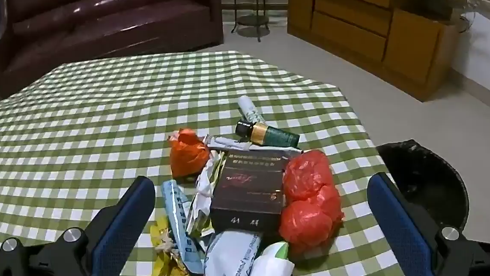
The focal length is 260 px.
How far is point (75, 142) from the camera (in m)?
0.259
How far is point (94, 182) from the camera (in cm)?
21.2
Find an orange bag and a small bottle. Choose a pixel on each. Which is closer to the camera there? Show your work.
Orange bag: pixel (188, 154), depth ≈ 21.2 cm
Small bottle: pixel (267, 133), depth ≈ 24.5 cm
Compare the depths: 21.2 < 24.5
Answer: orange bag
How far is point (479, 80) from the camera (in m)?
1.260
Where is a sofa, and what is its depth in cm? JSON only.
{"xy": [107, 2], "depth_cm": 163.3}
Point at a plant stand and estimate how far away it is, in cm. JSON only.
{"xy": [258, 20], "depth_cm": 208.6}
